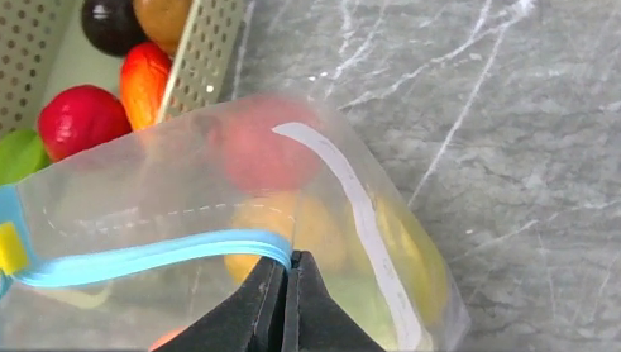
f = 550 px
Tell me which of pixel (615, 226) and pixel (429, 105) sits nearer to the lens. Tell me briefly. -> I'd say pixel (615, 226).
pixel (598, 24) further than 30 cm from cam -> yes
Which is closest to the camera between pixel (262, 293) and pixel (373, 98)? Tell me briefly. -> Closer: pixel (262, 293)
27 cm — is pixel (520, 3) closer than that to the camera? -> no
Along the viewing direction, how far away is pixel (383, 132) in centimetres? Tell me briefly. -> Depth: 43.6 cm.
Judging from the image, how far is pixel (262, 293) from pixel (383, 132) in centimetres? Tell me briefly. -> Somewhere around 34.1 cm.
